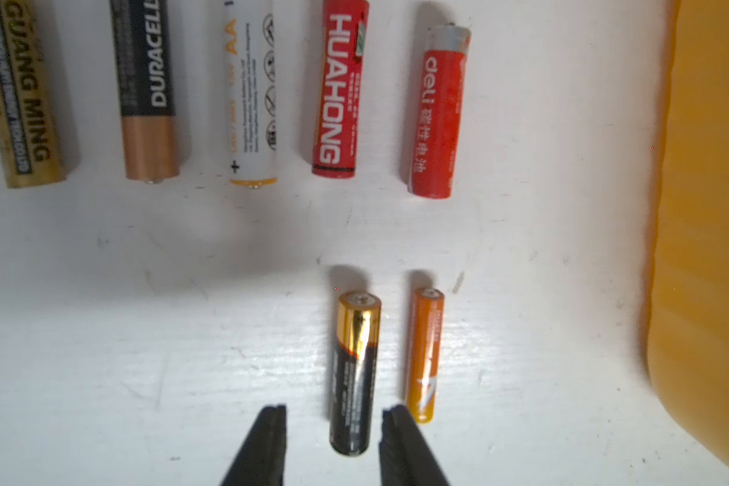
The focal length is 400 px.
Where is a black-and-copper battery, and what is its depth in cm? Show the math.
Position in the image: (360, 308)
Edge pixels: (346, 454), (360, 291)
Size in the image = √((360 − 346)² + (454 − 291)²) = 164 px
Physical size ≈ 5.0 cm
Distance = focal length × physical size ÷ size in the image = 400 × 5.0 ÷ 164 = 12.2 cm
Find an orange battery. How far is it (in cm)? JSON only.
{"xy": [427, 298], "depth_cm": 13.0}
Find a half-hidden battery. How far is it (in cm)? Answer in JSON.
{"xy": [2, 7], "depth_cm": 9.4}
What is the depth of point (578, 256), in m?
0.146
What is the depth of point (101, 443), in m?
0.127
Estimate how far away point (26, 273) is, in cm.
11.5
